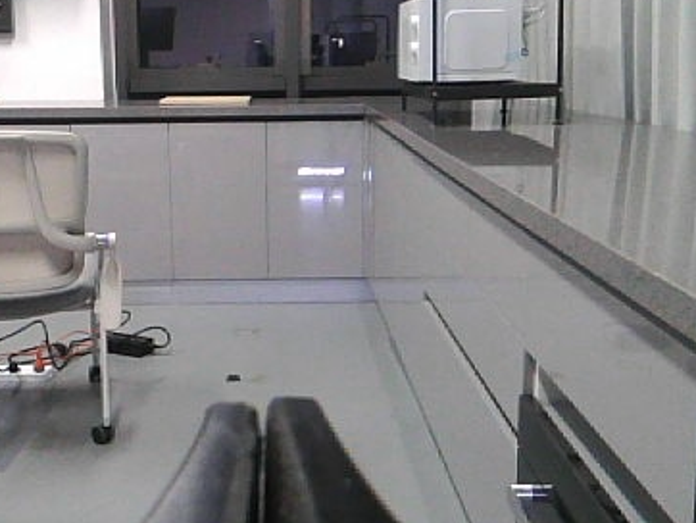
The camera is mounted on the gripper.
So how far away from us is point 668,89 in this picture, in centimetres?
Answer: 258.3 centimetres
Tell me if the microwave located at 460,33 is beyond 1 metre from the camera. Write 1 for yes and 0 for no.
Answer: 1
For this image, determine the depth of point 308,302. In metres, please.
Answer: 4.006 metres
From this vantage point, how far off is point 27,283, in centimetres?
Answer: 252.2 centimetres
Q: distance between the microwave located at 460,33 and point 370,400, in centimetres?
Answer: 111.6 centimetres
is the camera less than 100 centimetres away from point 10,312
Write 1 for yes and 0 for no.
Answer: 0
